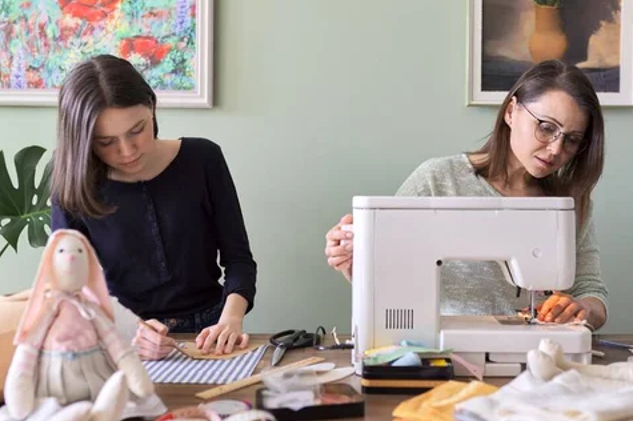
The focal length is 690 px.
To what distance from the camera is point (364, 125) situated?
2.11m

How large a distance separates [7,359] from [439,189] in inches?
42.8

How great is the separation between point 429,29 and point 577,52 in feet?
1.48

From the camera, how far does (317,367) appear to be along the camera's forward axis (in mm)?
1166

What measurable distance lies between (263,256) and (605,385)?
4.44 feet

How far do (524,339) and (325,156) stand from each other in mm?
1096

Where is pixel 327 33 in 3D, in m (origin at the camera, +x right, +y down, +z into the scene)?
(0.03, -0.53, 2.10)

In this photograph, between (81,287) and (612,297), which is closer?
(81,287)

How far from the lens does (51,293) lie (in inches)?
33.3

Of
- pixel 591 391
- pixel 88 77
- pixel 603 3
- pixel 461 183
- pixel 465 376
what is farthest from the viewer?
pixel 603 3

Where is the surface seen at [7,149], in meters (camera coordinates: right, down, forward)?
(-0.96, -0.19, 2.15)

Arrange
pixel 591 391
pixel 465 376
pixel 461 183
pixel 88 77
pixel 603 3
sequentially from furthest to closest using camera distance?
pixel 603 3
pixel 461 183
pixel 88 77
pixel 465 376
pixel 591 391

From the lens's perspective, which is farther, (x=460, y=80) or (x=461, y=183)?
(x=460, y=80)

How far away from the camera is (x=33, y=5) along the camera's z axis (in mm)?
2100

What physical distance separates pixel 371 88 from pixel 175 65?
0.59m

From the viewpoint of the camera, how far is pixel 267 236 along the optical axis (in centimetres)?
213

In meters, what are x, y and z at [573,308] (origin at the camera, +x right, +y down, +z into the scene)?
(0.50, 0.19, 1.35)

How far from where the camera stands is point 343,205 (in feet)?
6.94

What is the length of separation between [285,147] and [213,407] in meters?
1.29

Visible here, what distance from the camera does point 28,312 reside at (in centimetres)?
83

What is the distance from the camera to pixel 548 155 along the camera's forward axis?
1.52m

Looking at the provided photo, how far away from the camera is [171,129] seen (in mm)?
2129

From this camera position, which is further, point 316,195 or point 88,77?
point 316,195
